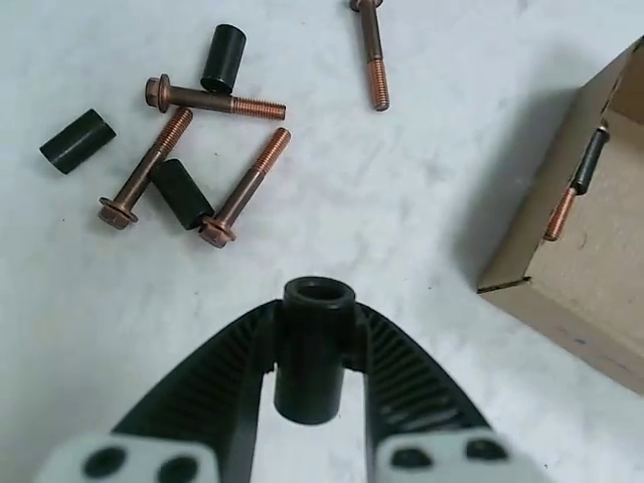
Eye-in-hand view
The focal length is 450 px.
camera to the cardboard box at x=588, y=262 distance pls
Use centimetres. I'd estimate 24.9cm.
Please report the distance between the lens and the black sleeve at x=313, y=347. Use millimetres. Maybe 118mm.
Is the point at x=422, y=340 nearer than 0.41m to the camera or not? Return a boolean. True
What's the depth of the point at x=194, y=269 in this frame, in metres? 0.236m or so.
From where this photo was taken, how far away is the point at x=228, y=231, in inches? 8.9in.
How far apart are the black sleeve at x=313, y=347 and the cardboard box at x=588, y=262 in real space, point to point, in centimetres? I get 19.6cm.
